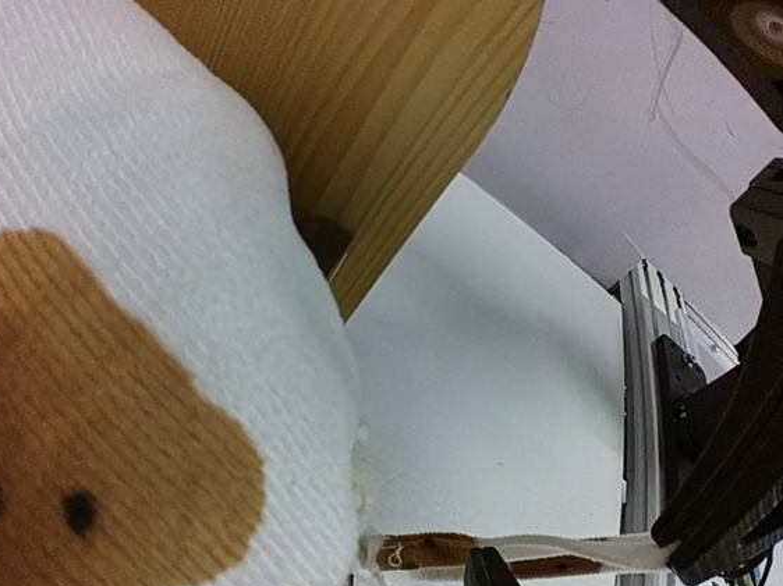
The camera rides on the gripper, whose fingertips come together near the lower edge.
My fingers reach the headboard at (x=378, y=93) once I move 0.007 meters left, 0.092 meters up and 0.037 meters forward.
